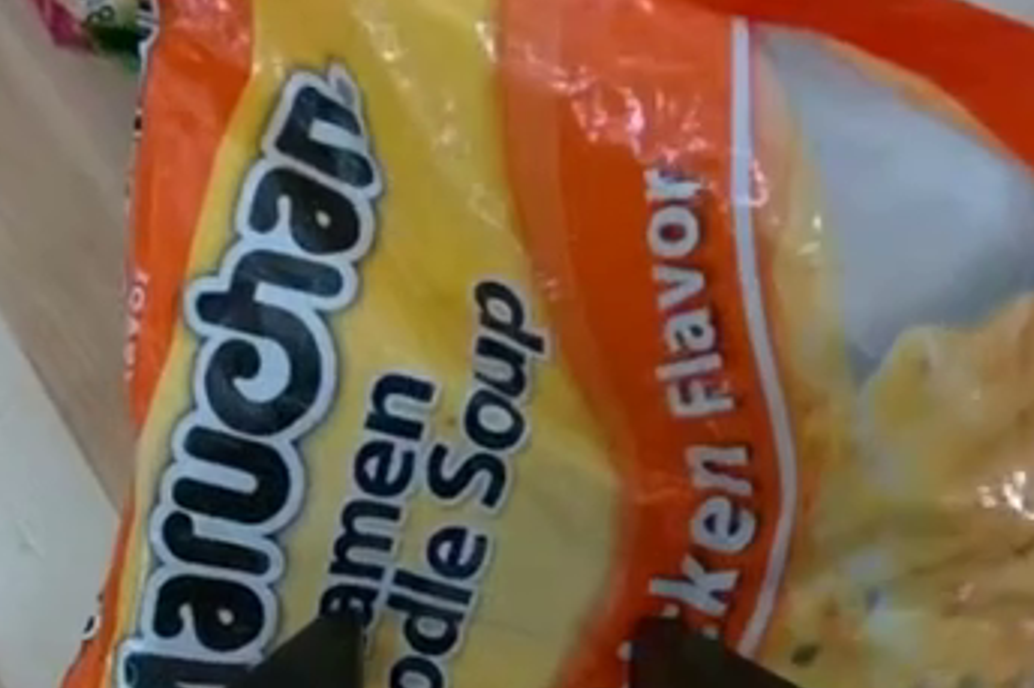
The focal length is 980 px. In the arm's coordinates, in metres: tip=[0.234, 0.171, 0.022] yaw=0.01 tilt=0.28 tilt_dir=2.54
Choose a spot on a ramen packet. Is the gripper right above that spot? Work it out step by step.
Ramen packet: at (500, 422)
Going straight down, the gripper lands at: (509, 653)
Gap right in the picture ≈ -0.001 m
Gap up in the picture ≈ 0.027 m
Picture right, in the arm's axes = (cos(yaw), sin(yaw)) = (cos(0.01), sin(0.01)) = (1.000, 0.010)
Picture up, in the arm's axes = (-sin(yaw), cos(yaw)) = (-0.010, 1.000)
Move = gap right × picture right + gap up × picture up = -0.001 × (1.000, 0.010) + 0.027 × (-0.010, 1.000) = (-0.001, 0.027) m
Target = tip + move = (0.234, 0.171) + (-0.001, 0.027) = (0.233, 0.198) m
Length of the move = √((-0.001)² + 0.027²) = 0.027 m
Lined up (within 0.02 m)? 0.027 ≥ 0.02, so no
